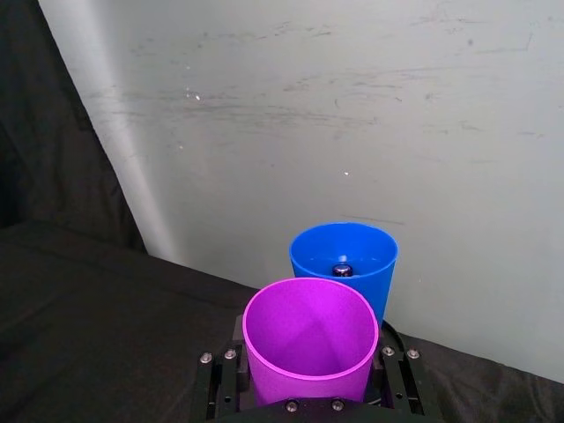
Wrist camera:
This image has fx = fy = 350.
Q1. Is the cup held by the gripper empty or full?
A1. Empty

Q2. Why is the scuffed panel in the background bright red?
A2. It isn't red; it's grey.

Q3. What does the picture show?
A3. A black gripper holds a magenta cup in front of a blue cup, with black fabric below and a scuffed grey panel behind.

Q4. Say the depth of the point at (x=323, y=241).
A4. Close to 246 millimetres.

